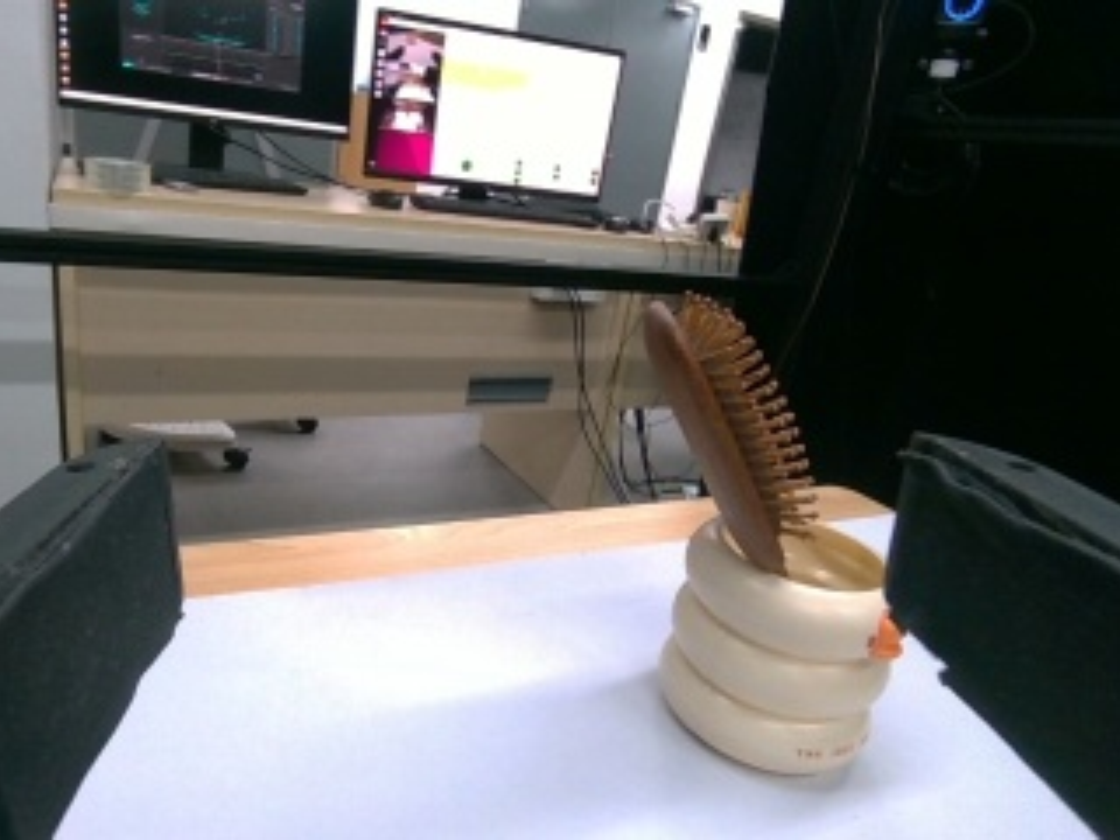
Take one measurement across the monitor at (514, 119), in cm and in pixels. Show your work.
Physical size ≈ 60.8 cm
Edge pixels: (373, 94), (611, 136)
Size in the image = √((611 - 373)² + (136 - 94)²) = 242 px
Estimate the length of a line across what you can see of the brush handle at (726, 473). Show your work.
Physical size ≈ 13.1 cm
Edge pixels: (647, 304), (772, 571)
Size in the image = √((772 - 647)² + (571 - 304)²) = 295 px
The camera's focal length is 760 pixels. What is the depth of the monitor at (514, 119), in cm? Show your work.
Distance = focal length × physical size / size in the image = 760 × 60.8 / 242 = 190.9 cm
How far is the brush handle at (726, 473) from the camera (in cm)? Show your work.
Distance = focal length × physical size / size in the image = 760 × 13.1 / 295 = 33.7 cm
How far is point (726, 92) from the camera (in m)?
5.014
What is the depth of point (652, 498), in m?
2.016
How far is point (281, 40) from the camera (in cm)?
164.6
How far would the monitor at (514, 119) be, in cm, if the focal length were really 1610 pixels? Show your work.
Distance = focal length × physical size / size in the image = 1610 × 60.8 / 242 = 404.5 cm
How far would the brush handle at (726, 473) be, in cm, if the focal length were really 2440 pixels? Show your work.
Distance = focal length × physical size / size in the image = 2440 × 13.1 / 295 = 108.4 cm
